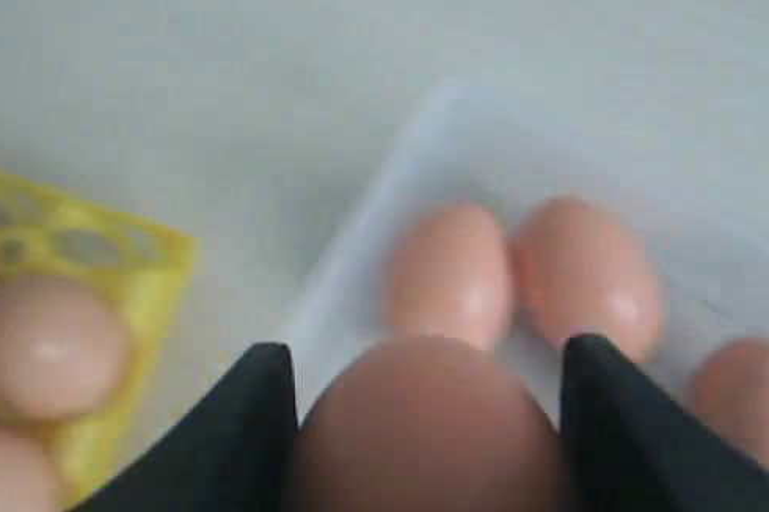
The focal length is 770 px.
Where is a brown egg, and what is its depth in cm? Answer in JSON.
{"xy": [430, 479], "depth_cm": 8.8}
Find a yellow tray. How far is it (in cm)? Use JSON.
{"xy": [22, 226], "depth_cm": 26.4}
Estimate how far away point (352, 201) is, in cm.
30.4
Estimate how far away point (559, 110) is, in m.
0.311
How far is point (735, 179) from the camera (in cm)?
29.8
